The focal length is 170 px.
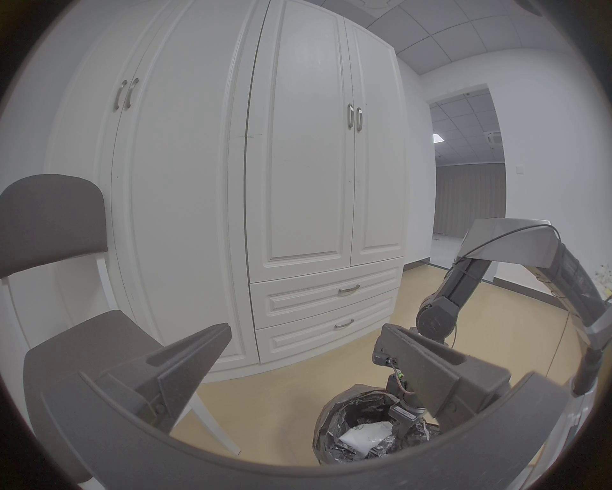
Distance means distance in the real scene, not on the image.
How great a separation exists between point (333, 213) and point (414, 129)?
6.662 ft

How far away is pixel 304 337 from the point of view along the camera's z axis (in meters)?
0.64

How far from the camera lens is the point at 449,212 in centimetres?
483.7

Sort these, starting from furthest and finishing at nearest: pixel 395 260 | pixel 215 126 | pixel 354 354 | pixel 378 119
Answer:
1. pixel 395 260
2. pixel 354 354
3. pixel 378 119
4. pixel 215 126

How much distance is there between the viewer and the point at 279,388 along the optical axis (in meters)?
0.53

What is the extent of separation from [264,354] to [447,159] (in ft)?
24.46

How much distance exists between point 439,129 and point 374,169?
15.087ft

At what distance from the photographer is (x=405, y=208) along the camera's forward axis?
0.77m

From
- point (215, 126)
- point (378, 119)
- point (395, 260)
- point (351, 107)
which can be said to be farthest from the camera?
point (395, 260)

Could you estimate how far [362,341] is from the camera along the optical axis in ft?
2.61

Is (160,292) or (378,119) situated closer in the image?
(160,292)

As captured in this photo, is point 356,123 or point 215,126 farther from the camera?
point 356,123

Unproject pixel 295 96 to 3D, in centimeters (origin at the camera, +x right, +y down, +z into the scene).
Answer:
(-3.4, -49.9, 43.3)

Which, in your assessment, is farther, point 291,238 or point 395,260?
point 395,260

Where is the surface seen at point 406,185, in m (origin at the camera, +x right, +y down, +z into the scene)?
(0.520, -0.310, 0.742)

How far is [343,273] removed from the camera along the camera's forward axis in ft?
2.15

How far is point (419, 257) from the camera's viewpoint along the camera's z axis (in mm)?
1946

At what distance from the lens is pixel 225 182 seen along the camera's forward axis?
0.41 m

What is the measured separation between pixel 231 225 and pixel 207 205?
85 millimetres

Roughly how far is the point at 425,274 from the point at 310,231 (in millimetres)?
1885

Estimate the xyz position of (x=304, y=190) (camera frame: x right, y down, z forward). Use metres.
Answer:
(-0.005, -0.178, 0.518)

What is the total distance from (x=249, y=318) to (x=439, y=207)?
6.98 m

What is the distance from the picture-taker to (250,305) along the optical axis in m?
0.51
